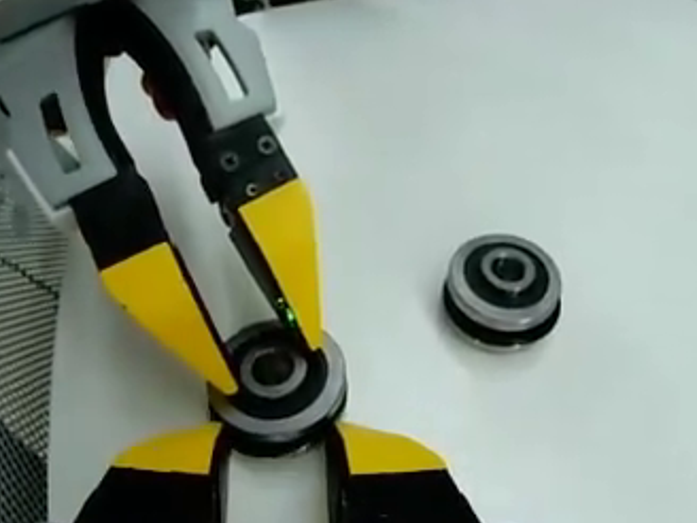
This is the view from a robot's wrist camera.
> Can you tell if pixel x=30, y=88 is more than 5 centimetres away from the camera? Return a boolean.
true
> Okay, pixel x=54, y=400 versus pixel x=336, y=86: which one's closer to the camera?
pixel x=54, y=400
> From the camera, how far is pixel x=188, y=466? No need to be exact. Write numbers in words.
eight centimetres
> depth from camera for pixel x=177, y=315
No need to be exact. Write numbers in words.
eleven centimetres
